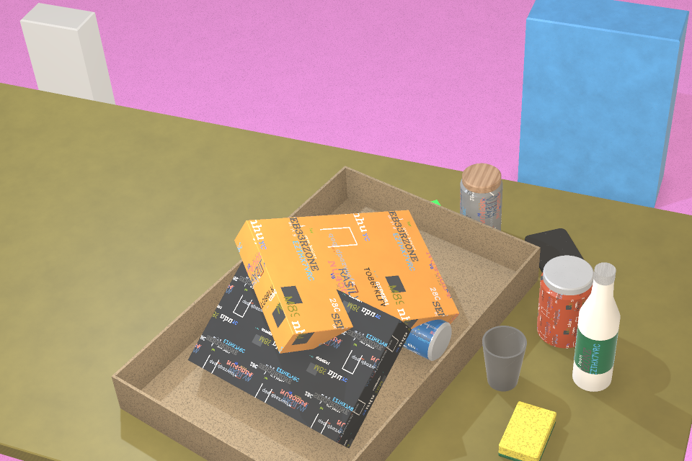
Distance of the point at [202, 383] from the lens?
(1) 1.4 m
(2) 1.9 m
2

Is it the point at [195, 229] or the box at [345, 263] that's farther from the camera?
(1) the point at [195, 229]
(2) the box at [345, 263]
1

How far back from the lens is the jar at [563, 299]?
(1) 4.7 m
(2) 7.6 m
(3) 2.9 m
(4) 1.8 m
4

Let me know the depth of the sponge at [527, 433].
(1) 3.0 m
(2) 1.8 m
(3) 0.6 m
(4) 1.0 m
2

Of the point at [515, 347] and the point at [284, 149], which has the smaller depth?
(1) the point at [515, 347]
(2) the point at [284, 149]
1

